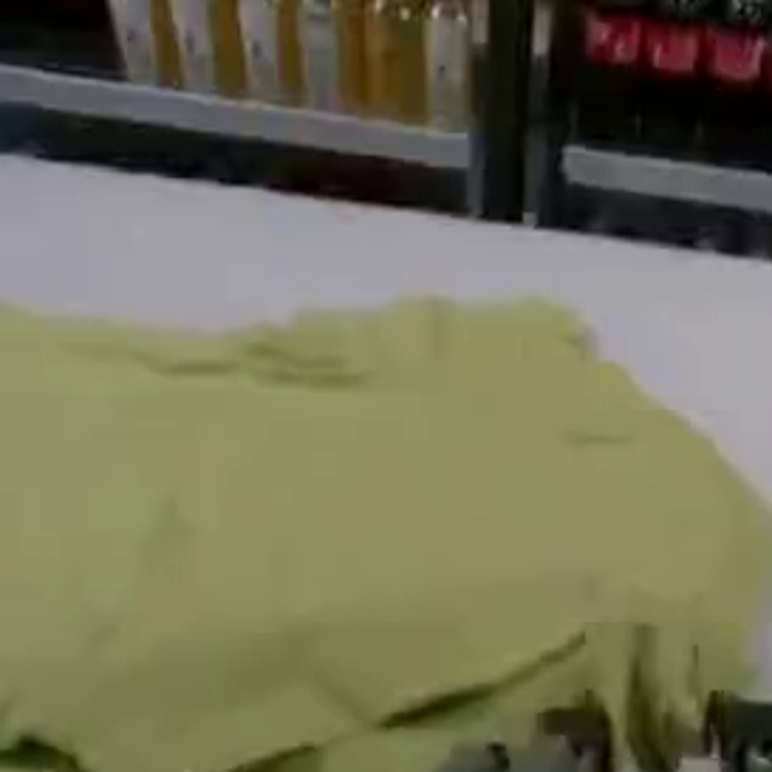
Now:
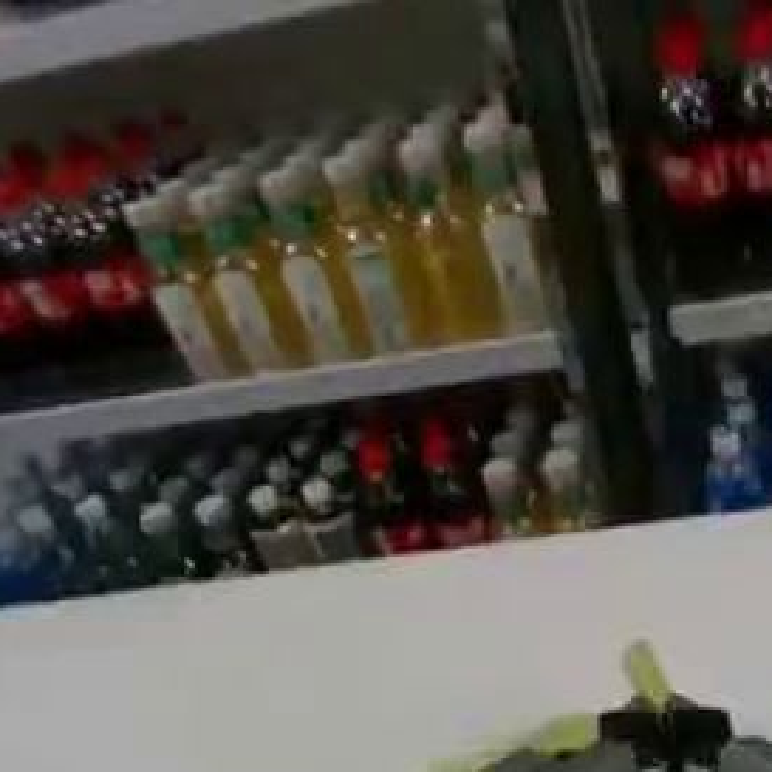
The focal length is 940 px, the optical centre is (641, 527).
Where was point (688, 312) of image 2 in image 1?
[579, 153]
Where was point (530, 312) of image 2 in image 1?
[450, 112]
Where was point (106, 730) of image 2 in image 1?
[91, 232]
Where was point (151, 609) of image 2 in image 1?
[120, 184]
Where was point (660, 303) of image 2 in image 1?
[558, 141]
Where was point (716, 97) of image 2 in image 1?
out of view
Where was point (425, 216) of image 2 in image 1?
out of view
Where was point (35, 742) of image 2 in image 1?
[32, 227]
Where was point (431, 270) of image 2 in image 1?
[372, 47]
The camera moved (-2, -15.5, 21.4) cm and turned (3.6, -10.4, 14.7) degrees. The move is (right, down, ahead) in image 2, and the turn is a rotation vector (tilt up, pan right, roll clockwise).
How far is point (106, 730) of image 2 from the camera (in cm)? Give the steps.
Match in image 1: (91, 232)
Lens distortion: too large to triangulate
Depth by eye ≈ 41.1 cm
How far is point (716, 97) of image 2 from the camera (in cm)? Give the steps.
Match in image 1: out of view, so can't triangulate
Depth by eye ≈ 85.6 cm
